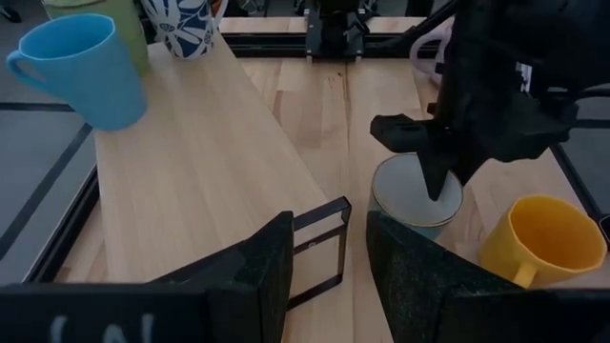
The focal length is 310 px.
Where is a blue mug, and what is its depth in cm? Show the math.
Position in the image: (79, 42)
Opposite edges: (65, 100), (114, 25)
Size in pixels = √((114 - 65)² + (100 - 25)²) = 90 px
Real size ≈ 9.0 cm
Distance = focal length · real size / size in pixels = 310 · 9.0 / 90 = 31.0 cm
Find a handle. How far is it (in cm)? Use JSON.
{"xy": [526, 272], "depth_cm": 30.1}
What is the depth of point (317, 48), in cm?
66.2
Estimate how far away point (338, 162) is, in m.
0.50
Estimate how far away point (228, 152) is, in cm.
31.5
